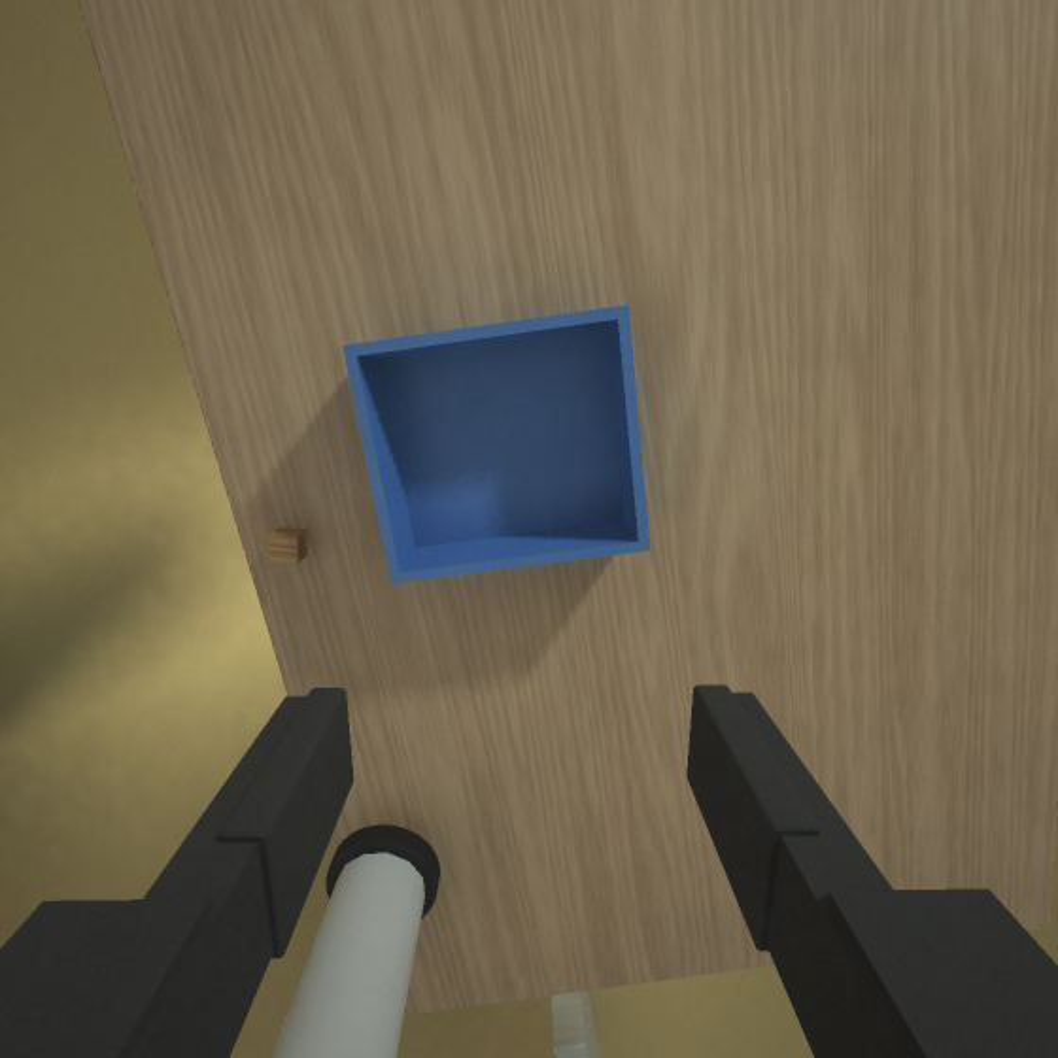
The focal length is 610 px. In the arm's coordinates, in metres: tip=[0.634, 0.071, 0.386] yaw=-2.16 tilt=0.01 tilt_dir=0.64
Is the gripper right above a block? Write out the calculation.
Block: pixel (288, 545)
Going straight down, the gripper lands at: (523, 485)
Gap right in the image ≈ -0.161 m
Gap up in the image ≈ -0.038 m
Image right, in the arm's axes = (cos(yaw), sin(yaw)) = (cos(-2.16), sin(-2.16)) = (-0.556, -0.831)
Image up, in the arm's axes = (-sin(yaw), cos(yaw)) = (0.831, -0.556)
Move = gap right · image right + gap up · image up = -0.161 · (-0.556, -0.831) + (-0.038) · (0.831, -0.556) = (0.058, 0.155) m
New position = tip + move = (0.634, 0.071) + (0.058, 0.155) = (0.692, 0.226) m
Distance to move = √(0.058² + 0.155²) = 0.165 m
Lined up (within 0.02 m)? 0.165 ≥ 0.02, so no
